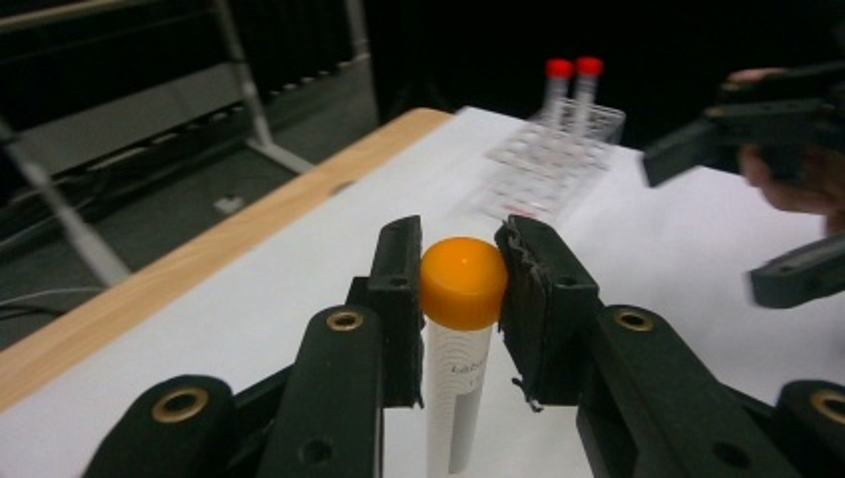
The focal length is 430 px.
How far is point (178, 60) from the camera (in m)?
1.556
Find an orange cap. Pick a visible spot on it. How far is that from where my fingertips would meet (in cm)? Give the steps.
Where the fingertips would meet: at (459, 268), depth ~ 11.4 cm
Orange cap: at (465, 273), depth ~ 9.1 cm
Ahead = object depth - fingertip depth = 9.1 - 11.4 = -2.3 cm
Right of the fingertips ~ -0.1 cm
Down from the fingertips ~ 0.0 cm
Distance = sqrt(ahead**2 + right**2 + down**2) = sqrt((-2.3)**2 + (-0.1)**2 + 0.0**2) = 2.3 cm
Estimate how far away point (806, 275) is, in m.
0.161
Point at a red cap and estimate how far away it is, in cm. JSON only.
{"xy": [559, 66], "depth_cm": 44.0}
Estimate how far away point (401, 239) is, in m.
0.094
